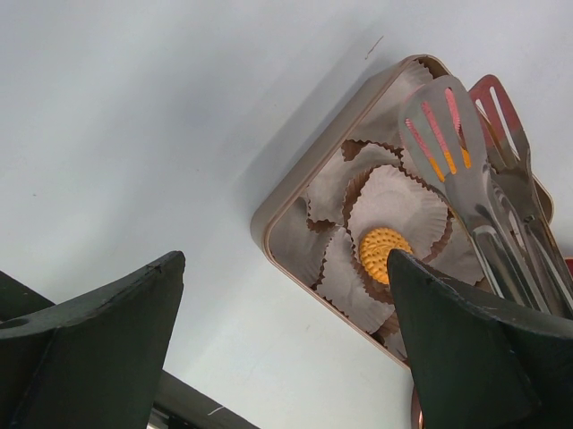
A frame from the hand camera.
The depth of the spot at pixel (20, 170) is 9.3 inches.
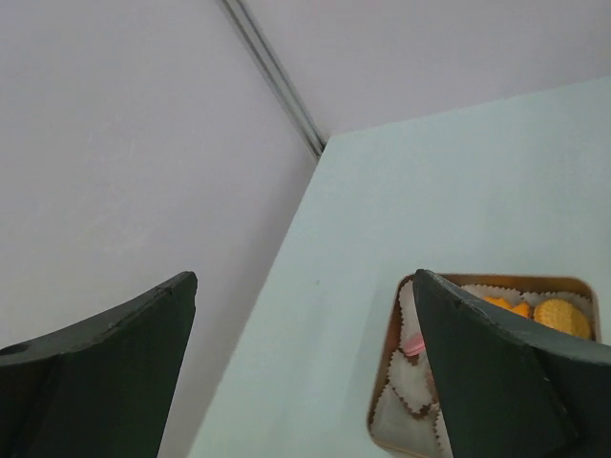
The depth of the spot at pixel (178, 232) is 21.5 inches.
